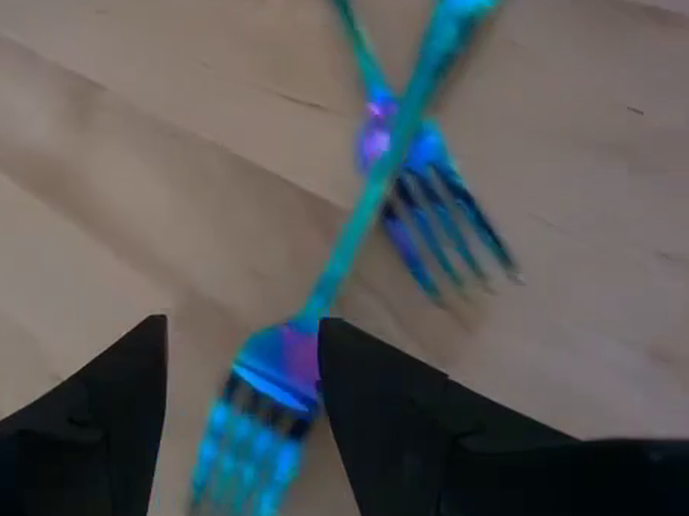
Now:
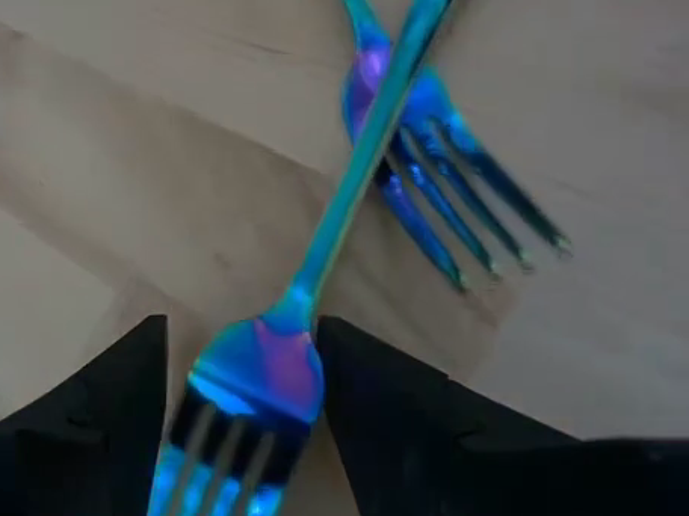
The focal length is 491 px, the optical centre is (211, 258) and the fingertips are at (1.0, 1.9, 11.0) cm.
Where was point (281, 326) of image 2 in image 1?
[305, 328]
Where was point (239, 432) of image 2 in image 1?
[268, 403]
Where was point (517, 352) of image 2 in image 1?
[484, 356]
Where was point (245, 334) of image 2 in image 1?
[275, 333]
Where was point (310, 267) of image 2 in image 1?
[328, 280]
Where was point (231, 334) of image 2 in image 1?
[265, 333]
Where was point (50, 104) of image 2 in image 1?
[122, 146]
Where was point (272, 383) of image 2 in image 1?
[295, 373]
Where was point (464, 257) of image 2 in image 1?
[443, 279]
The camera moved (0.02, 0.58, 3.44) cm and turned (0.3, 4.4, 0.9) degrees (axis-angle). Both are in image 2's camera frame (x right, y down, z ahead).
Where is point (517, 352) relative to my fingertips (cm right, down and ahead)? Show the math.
Match in image 1: (484, 356)
Lens distortion: small
Without the rotation = (484, 356) rotated by (-0.3, -4.4, -0.9) degrees = (438, 351)
Shift in x = 438 − 517 = -79 px
Pixels from centre = 438 − 211 = 227 px
Depth = (focal length × move right − pixels from centre × move ahead) ÷ shift = (491 × 0.02 − 227 × 3.44) ÷ (-79) = (9.82 − 780.88) ÷ (-79) = -771.06 ÷ (-79) = 9.8 cm
Right of the camera = (x − centre x) × depth ÷ focal length = (517 − 211) × 9.8 ÷ 491 = 6.1 cm
Down from the camera = (y − centre y) × depth ÷ focal length = (352 − 258) × 9.8 ÷ 491 = 1.9 cm
Offset = (right, down, depth) − fingertips = (6.1, 1.9, 9.8) − (1.0, 1.9, 11.0) = (5.1, 0.0, -1.2) cm
Would the fingertips close on that exact spot? no
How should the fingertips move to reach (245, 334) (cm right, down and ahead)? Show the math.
Match in image 1: (275, 333)
Lens distortion: small
Without the rotation = (275, 333) rotated by (-0.3, -4.4, -0.9) degrees = (238, 334)
Shift in x = 238 − 245 = -7 px, too small to triangulate
Estimated depth ≈ 9.8 cm
Right of the camera = (x − centre x) × depth ÷ focal length = (245 − 211) × 9.8 ÷ 491 = 0.7 cm
Down from the camera = (y − centre y) × depth ÷ focal length = (334 − 258) × 9.8 ÷ 491 = 1.5 cm
Offset = (right, down, depth) − fingertips = (0.7, 1.5, 9.8) − (1.0, 1.9, 11.0) = (-0.3, -0.4, -1.2) cm
Would the fingertips close on that exact spot? yes
